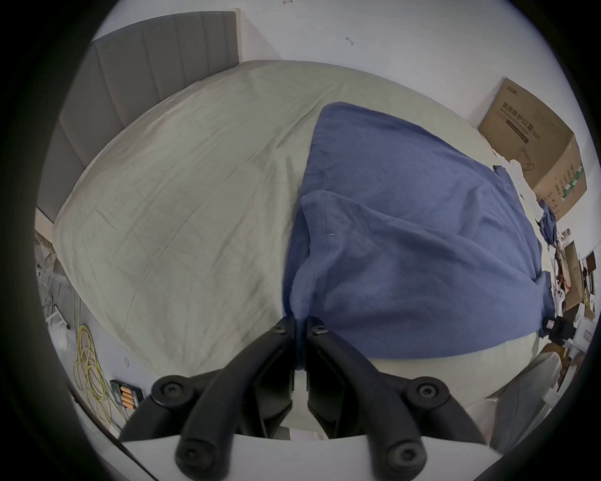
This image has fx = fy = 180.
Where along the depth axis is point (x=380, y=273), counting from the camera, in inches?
5 inches
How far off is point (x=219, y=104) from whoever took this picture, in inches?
10 inches
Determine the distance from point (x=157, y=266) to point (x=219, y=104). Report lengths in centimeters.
33 centimeters
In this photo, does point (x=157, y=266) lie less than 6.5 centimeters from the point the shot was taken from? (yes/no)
no
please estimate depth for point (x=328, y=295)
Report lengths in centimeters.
12 centimeters
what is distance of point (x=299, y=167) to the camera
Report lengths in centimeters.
18 centimeters
